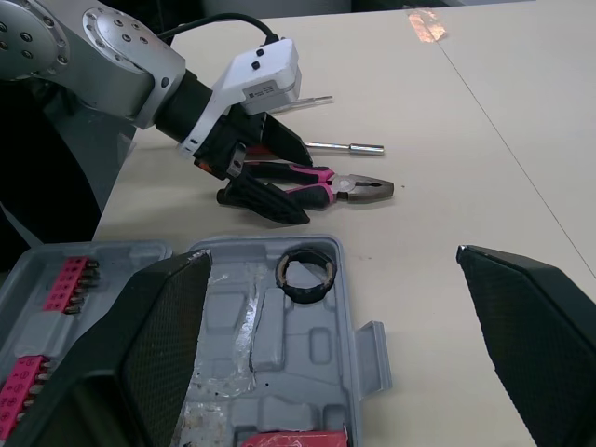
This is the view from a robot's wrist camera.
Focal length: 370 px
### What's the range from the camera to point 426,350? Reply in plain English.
Measured from the camera, point 426,350 is 24.2 cm away.

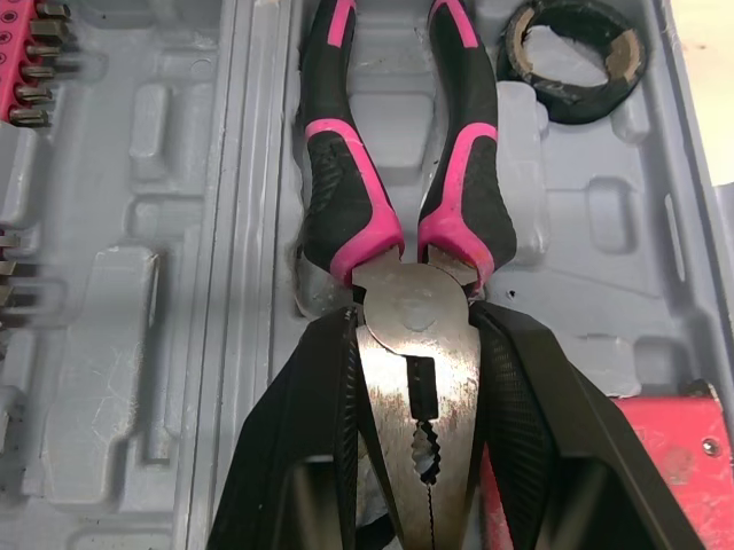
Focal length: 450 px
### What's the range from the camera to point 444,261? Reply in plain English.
Measured from the camera, point 444,261 is 9.8 cm away.

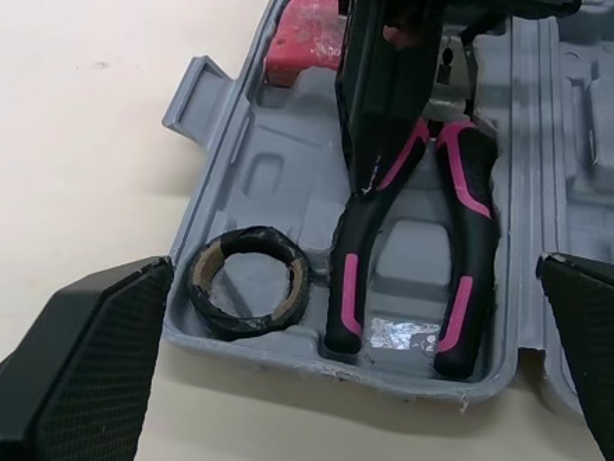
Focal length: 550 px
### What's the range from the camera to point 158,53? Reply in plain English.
Measured from the camera, point 158,53 is 29.8 cm away.

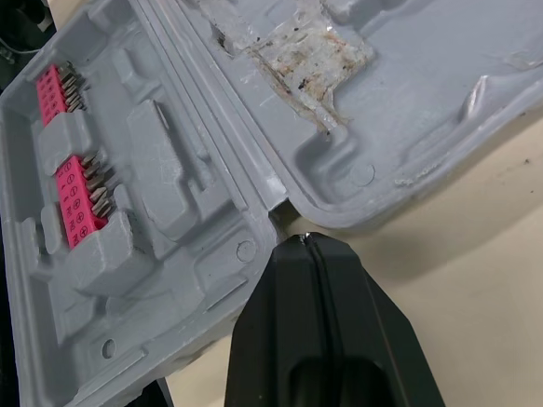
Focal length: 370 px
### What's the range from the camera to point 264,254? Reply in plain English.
Measured from the camera, point 264,254 is 10.4 cm away.

